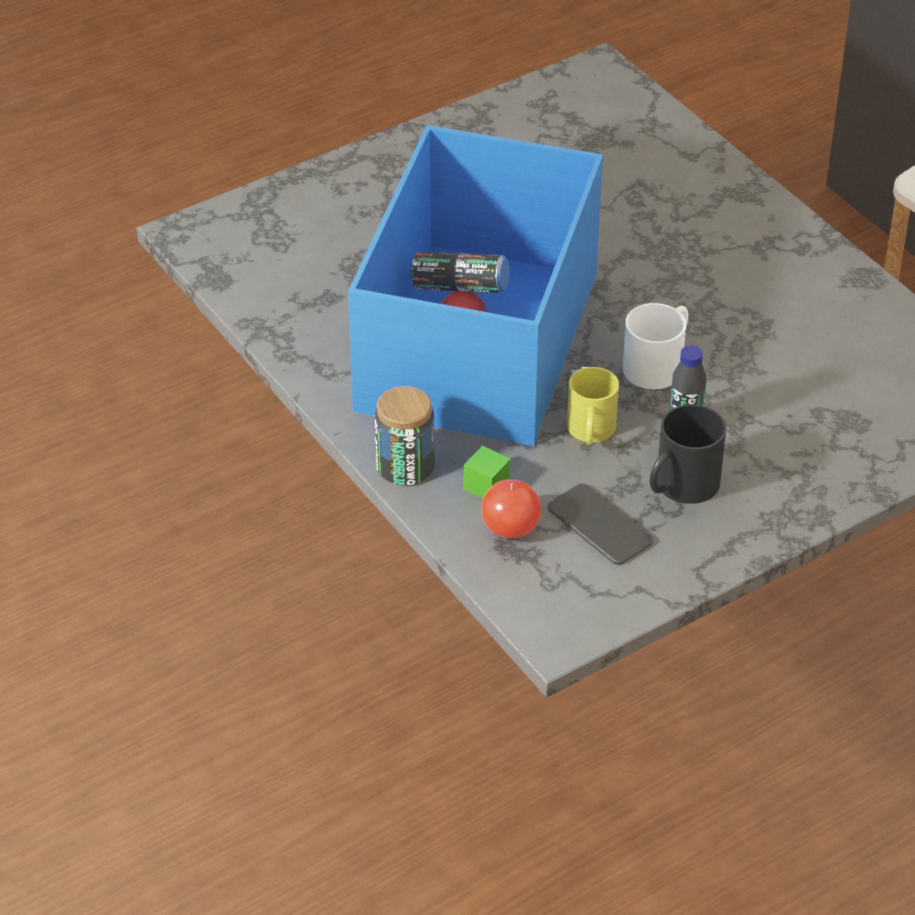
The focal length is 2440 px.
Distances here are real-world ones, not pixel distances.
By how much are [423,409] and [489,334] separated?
132 mm

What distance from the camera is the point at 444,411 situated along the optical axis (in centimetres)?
334.5

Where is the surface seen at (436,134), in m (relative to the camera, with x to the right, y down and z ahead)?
(-0.030, -0.463, 3.499)

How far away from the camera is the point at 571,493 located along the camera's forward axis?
3267 mm

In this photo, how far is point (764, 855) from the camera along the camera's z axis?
3.747 meters

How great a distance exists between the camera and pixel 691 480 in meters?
3.235

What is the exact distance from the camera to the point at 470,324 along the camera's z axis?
3.221 meters

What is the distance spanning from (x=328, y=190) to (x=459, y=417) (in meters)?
0.573

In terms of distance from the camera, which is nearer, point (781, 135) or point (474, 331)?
point (474, 331)

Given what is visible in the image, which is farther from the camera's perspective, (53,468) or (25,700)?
(53,468)

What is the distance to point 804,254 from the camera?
11.936 feet

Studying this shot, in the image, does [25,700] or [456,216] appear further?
[25,700]

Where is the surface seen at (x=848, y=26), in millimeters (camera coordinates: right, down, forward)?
(747, -824, 4657)

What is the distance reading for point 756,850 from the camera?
375.3 centimetres

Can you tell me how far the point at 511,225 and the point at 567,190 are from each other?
115mm

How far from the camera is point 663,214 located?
12.159 ft

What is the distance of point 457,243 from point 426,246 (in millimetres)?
47

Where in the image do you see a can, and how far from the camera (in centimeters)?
(459, 272), 342.9 centimeters

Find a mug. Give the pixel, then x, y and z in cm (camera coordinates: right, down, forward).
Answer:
(653, 344), at (27.1, -15.6, 336.8)
